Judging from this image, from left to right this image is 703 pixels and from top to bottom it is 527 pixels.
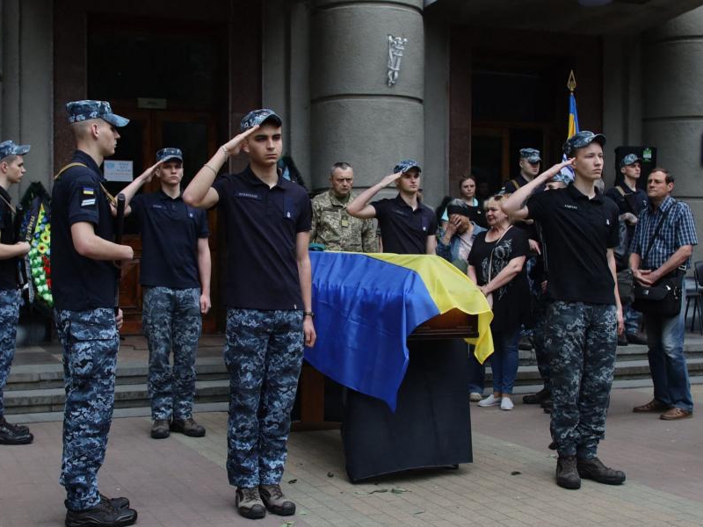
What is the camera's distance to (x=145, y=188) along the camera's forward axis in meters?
12.7

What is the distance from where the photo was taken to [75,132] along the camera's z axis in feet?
18.3

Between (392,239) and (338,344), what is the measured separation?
79.2 inches

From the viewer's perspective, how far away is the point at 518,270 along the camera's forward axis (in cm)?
923

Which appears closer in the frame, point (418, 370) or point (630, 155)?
point (418, 370)

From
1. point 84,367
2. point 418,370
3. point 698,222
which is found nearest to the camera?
point 84,367

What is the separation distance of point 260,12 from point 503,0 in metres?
3.29

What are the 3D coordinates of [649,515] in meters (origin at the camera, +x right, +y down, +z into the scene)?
(1.83, 1.54, 5.88)

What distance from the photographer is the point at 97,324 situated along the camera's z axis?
17.4 ft

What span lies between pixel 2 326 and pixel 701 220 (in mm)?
10561

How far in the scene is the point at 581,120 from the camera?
14839 millimetres

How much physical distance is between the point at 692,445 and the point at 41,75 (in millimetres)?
8543

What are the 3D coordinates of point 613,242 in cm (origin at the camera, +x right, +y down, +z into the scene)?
(190, -15, 696)

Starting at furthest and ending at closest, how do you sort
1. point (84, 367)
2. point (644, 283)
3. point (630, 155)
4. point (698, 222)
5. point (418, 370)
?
point (698, 222), point (630, 155), point (644, 283), point (418, 370), point (84, 367)

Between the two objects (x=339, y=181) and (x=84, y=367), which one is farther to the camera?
(x=339, y=181)

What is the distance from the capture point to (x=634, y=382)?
11174mm

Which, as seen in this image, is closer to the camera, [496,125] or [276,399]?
[276,399]

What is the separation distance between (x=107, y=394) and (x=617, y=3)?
10232mm

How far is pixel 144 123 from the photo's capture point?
12.7 meters

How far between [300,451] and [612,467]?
7.85 feet

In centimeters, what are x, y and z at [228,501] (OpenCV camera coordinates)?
(-78, 152, 605)

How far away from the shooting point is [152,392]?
26.2 ft

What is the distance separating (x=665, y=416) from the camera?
9109 millimetres
